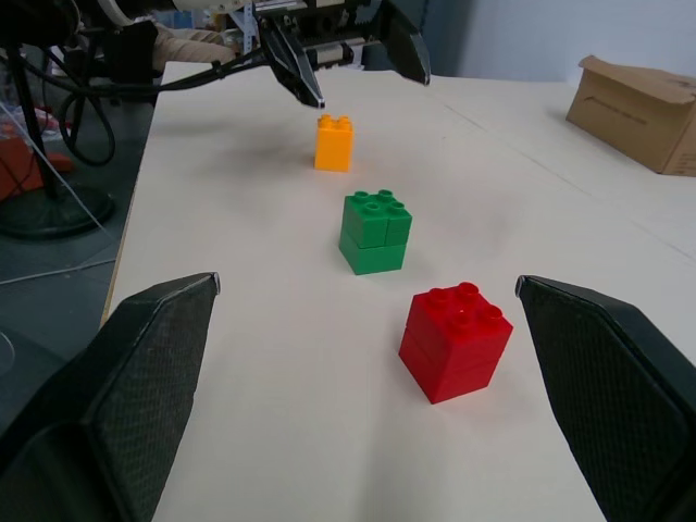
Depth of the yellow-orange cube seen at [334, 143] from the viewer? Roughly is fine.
358 mm
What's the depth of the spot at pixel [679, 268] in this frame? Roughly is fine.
302 mm
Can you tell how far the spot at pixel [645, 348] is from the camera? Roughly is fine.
63 mm
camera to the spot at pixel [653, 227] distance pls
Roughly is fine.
354 mm
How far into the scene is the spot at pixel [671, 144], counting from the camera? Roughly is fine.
463 mm
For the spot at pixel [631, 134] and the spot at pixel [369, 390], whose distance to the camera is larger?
the spot at pixel [631, 134]
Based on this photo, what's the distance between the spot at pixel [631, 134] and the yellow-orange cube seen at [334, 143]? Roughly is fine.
387 mm
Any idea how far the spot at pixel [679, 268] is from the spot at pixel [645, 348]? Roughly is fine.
307 mm
